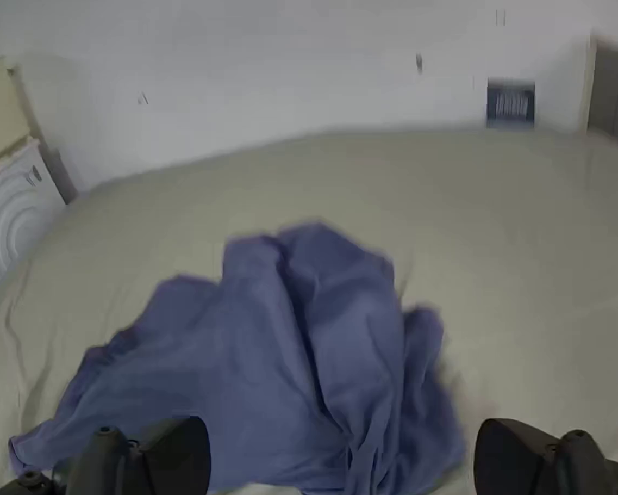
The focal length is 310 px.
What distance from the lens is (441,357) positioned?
0.889ft

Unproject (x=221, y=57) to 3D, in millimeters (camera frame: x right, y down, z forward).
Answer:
(-303, -630, 889)

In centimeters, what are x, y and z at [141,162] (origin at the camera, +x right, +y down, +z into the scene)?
(-71.2, -36.6, 117.3)

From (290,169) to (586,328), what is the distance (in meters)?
0.67

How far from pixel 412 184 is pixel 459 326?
0.33 m

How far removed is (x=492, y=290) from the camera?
31.5 centimetres

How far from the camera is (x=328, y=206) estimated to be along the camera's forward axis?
540 millimetres

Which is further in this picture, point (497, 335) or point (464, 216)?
point (464, 216)

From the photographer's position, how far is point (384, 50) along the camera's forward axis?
31.84 inches

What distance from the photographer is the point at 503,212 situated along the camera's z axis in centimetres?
42.5

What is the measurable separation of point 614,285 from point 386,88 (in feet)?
2.76

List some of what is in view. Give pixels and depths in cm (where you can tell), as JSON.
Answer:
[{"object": "bed", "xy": [531, 229], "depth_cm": 37.7}, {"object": "crumpled blue cotton shirt", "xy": [276, 369]}]

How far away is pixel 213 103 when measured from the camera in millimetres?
990

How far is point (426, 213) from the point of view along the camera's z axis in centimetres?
46.2

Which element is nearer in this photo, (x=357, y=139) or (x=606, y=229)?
(x=606, y=229)

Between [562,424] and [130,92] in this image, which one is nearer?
[562,424]

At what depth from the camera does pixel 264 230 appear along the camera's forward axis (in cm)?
52.1

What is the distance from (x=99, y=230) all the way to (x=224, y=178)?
0.39 metres
